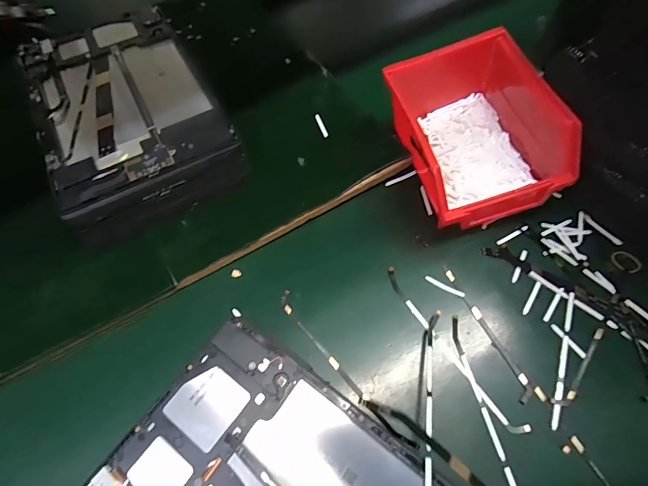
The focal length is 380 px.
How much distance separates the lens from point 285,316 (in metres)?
0.297

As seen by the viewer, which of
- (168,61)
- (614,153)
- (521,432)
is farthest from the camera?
(168,61)

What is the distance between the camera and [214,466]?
0.226m

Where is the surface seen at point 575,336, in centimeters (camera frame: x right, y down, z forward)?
(18.3, 6.8, 28.9)

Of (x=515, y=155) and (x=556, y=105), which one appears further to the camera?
(x=515, y=155)

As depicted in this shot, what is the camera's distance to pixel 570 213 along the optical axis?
0.351 meters

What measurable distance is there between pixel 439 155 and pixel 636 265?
177 millimetres

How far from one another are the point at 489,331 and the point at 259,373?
17.3cm

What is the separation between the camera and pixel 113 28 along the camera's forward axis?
403 millimetres

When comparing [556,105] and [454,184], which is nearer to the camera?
[556,105]

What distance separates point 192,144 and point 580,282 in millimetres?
329

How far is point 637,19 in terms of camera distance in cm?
24.4

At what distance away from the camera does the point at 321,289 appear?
0.307 meters

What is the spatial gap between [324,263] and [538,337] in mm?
169

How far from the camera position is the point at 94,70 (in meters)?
0.369

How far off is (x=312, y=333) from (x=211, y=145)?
0.569 ft

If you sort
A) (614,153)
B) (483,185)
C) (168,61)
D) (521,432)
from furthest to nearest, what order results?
(168,61) → (483,185) → (614,153) → (521,432)

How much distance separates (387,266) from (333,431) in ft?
0.434

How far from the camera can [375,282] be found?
311 millimetres

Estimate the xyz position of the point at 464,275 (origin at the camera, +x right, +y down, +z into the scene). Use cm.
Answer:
(11.2, 2.6, 31.3)

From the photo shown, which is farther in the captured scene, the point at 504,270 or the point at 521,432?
the point at 504,270

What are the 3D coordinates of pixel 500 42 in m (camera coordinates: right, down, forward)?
(0.147, -0.169, 0.330)

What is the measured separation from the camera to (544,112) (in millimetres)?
303
